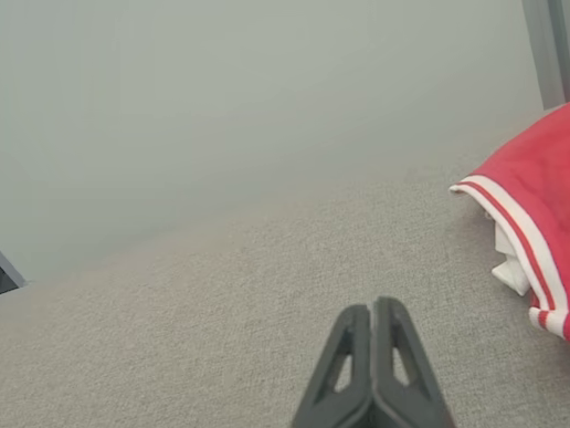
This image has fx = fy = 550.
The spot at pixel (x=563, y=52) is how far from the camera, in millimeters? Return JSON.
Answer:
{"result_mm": 725}
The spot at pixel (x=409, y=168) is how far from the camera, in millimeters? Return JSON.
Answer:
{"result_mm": 478}
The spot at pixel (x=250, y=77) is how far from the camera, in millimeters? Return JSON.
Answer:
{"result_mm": 825}
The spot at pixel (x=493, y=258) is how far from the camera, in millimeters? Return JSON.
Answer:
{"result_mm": 311}
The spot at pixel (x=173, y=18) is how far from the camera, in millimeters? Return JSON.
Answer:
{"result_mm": 803}
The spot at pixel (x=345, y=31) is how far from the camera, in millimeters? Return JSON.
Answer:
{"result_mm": 772}
